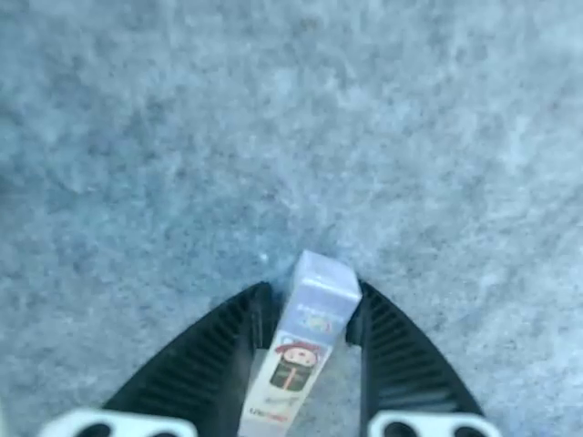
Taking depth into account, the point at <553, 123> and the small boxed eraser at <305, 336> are 8.1 cm apart.
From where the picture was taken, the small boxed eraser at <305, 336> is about 10.7 cm away.
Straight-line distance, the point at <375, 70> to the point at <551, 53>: 4.0 cm.
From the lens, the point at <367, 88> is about 9.4 cm away.
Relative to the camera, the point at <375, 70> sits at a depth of 9.2 cm.
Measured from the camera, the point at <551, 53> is 9.3 cm away.
